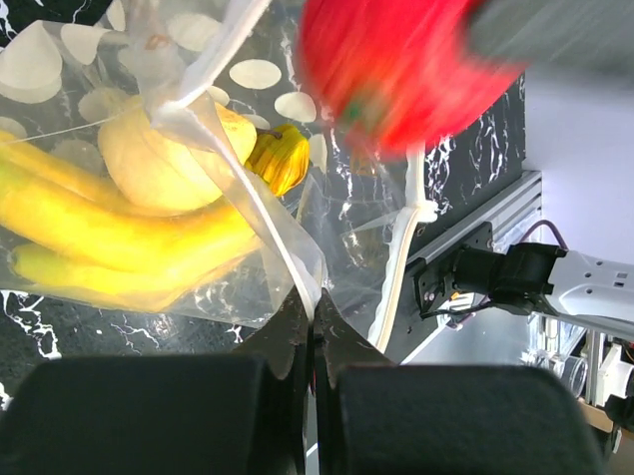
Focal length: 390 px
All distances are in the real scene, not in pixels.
Going straight from the spot at pixel (x=118, y=314) to the spot at pixel (x=606, y=441) covers 193.7 inches.
The spot at pixel (x=282, y=154) lies at roughly 10.4 inches from the camera.
From the viewpoint of this photo, the spot at pixel (x=419, y=99) is 4.4 inches away.
The distance between the lens and the spot at pixel (x=104, y=26) is 9.7 inches.
Measured from the camera, the farther of the spot at pixel (x=118, y=314) and the spot at pixel (x=606, y=441) is the spot at pixel (x=606, y=441).
Looking through the camera, the spot at pixel (x=604, y=441) is about 146.1 inches away.
